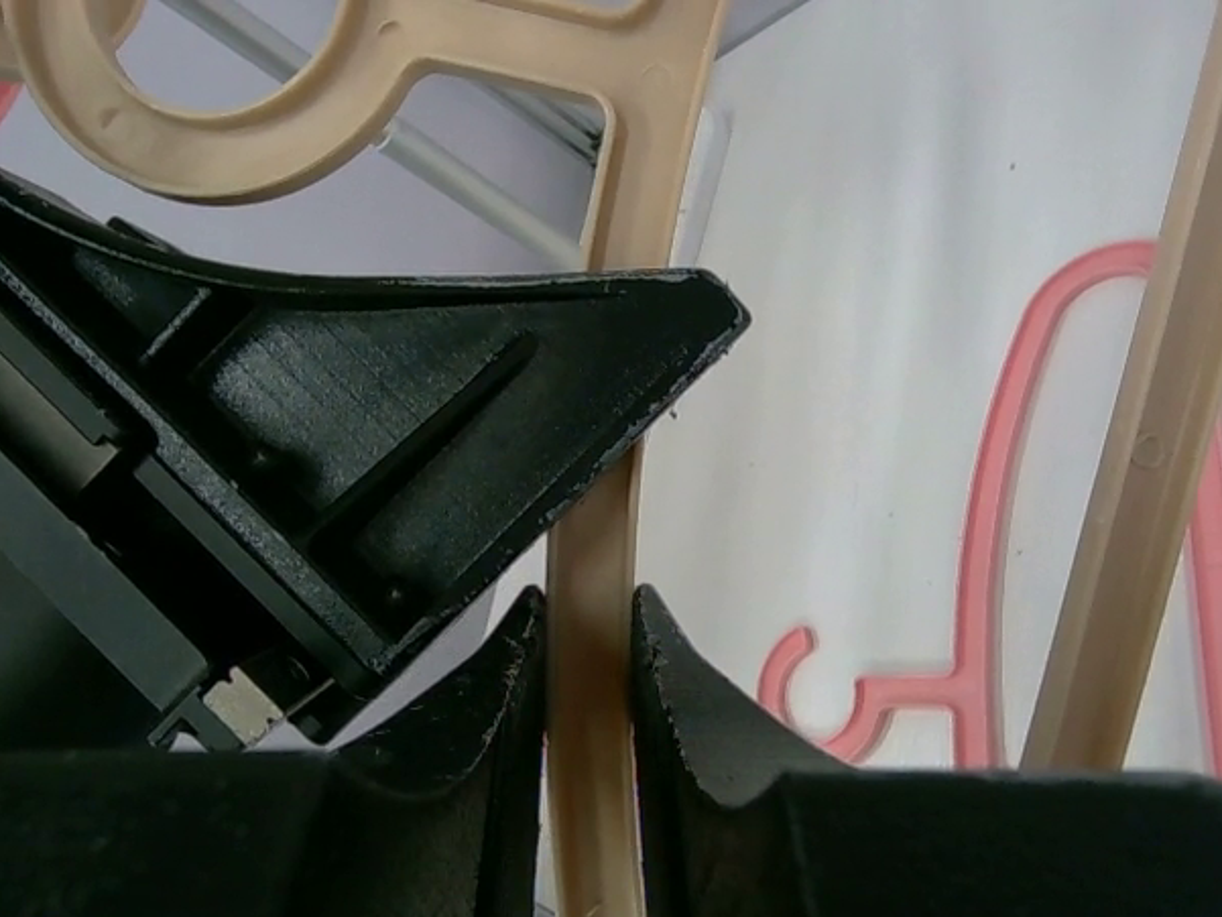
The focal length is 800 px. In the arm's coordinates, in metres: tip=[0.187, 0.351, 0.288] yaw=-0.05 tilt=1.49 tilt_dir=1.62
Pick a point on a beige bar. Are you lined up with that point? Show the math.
Beige bar: pixel (1210, 238)
Where the gripper would land if lowered vertically: (591, 602)
Error right in the image ≈ 0.105 m
Error up in the image ≈ 0.044 m
Image right, in the arm's axes = (cos(yaw), sin(yaw)) = (cos(-0.05), sin(-0.05)) = (0.999, -0.050)
Image up, in the arm's axes = (-sin(yaw), cos(yaw)) = (0.050, 0.999)
Move = error right × image right + error up × image up = 0.105 × (0.999, -0.050) + 0.044 × (0.050, 0.999) = (0.107, 0.039) m
New position = tip + move = (0.187, 0.351) + (0.107, 0.039) = (0.294, 0.390) m
Length of the move = √(0.107² + 0.039²) = 0.114 m
Lined up (within 0.02 m)? 0.114 ≥ 0.02, so no
